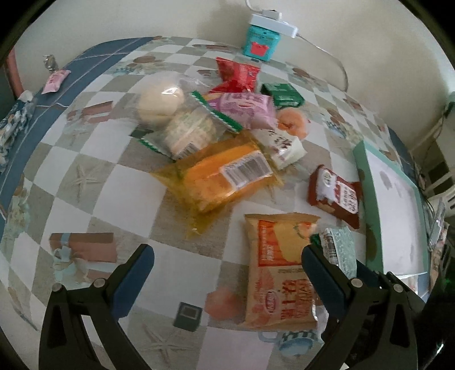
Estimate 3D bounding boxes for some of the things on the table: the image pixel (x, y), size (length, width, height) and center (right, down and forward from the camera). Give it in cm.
1. orange bread package: [220, 174]; [9.3, 5.6, 4.0]; [-0.6, -0.4, 15.3] cm

